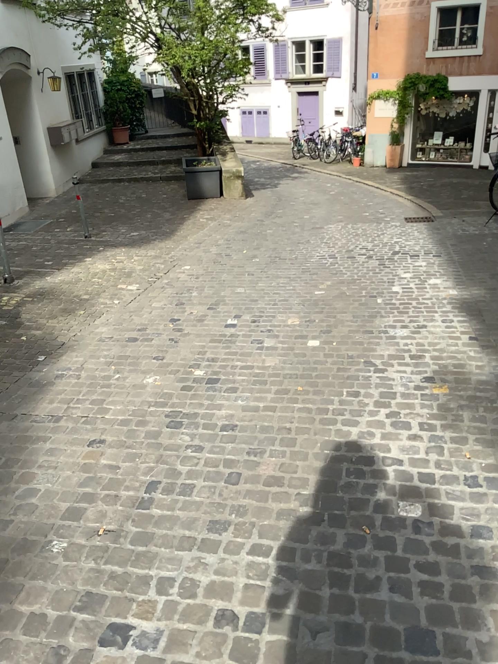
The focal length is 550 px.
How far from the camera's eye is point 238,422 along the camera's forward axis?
114 inches

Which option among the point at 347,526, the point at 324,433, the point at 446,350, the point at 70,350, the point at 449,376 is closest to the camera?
the point at 347,526

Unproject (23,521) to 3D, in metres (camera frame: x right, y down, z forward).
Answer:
(-0.93, 0.81, 2.27)

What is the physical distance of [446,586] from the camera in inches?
72.0

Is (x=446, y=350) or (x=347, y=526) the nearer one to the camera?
(x=347, y=526)

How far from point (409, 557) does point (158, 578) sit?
2.94 feet

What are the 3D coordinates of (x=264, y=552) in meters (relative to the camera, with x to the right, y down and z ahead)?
(0.06, 0.84, 2.02)

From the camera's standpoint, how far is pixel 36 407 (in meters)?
3.18

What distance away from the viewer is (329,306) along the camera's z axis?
14.8ft

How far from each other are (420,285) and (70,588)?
12.7 feet

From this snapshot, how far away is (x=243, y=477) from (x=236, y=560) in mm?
483

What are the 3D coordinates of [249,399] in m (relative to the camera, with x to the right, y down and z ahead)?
(0.01, 0.42, 3.12)

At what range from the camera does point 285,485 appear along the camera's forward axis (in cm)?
238

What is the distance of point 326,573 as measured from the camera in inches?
75.3

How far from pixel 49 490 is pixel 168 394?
0.94m

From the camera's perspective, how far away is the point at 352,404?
2984 millimetres

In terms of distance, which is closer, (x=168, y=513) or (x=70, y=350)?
(x=168, y=513)

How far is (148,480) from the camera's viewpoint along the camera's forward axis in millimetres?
2477

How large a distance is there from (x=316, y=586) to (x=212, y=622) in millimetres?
367

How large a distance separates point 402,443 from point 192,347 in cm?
173

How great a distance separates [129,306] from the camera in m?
4.73

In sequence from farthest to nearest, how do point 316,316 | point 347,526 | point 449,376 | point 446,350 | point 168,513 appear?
1. point 316,316
2. point 446,350
3. point 449,376
4. point 168,513
5. point 347,526

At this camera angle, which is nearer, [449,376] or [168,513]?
[168,513]
